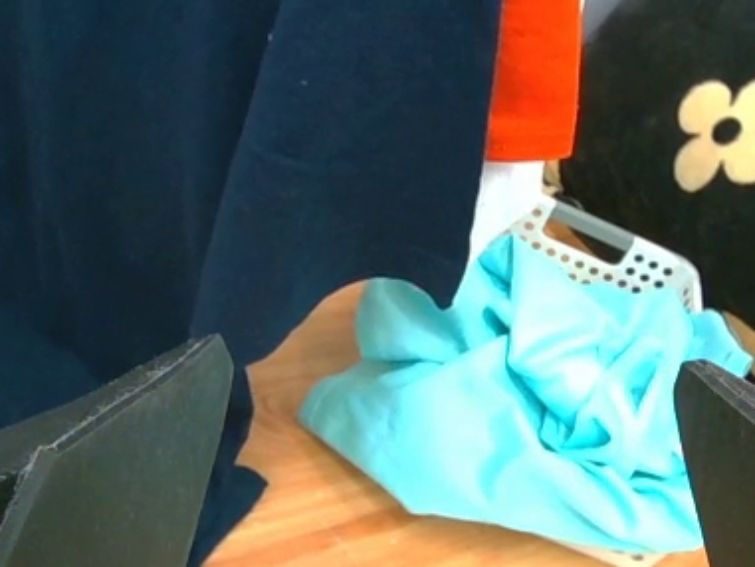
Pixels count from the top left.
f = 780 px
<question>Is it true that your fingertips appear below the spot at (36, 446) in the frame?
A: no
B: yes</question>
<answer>A</answer>
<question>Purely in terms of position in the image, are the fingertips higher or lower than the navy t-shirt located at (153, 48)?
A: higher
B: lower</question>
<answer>B</answer>
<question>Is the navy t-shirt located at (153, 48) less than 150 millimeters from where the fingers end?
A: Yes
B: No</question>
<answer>B</answer>
